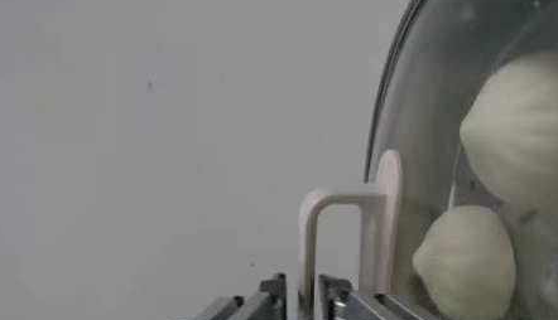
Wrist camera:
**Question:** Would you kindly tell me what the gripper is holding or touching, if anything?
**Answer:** The gripper's fingers are at the lower end of a pale, curved handle and appear to be gripping it.

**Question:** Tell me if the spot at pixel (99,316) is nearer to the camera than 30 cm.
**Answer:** Nope.

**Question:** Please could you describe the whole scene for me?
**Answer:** The view looks down on a plain, light grey surface that fills the left side of the photo. On the right is part of a round container with two pale, pleated bun-like items showing. A pale handle stands by the container's edge, with dark gripper fingers around its lower end at the bottom of the photo.

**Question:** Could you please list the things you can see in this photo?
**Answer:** I can see gripper fingers, a pale curved handle, part of a round grey or see-through container, two whitish bun-shaped items and a plain light grey surface.

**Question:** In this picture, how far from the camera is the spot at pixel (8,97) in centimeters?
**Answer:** 53.3 cm.

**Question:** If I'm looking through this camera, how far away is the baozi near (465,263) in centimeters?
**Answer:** 24.3 cm.

